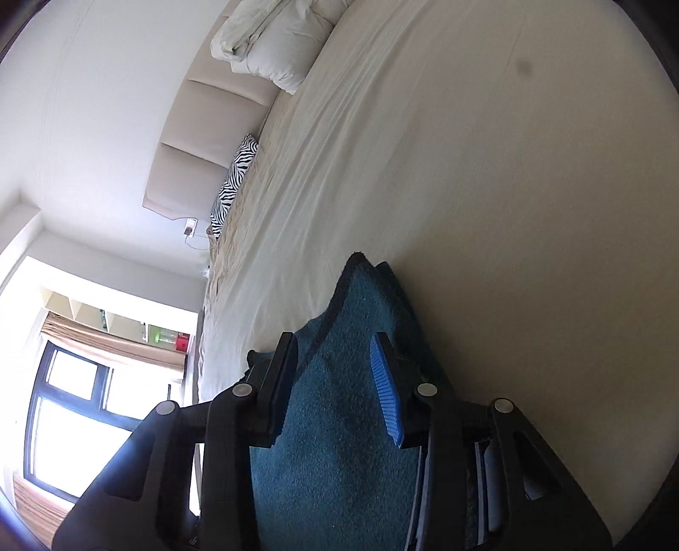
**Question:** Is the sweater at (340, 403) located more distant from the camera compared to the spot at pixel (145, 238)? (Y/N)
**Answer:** N.

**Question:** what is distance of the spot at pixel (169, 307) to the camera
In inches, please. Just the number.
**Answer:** 79.6

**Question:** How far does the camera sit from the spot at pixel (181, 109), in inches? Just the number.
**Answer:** 47.7

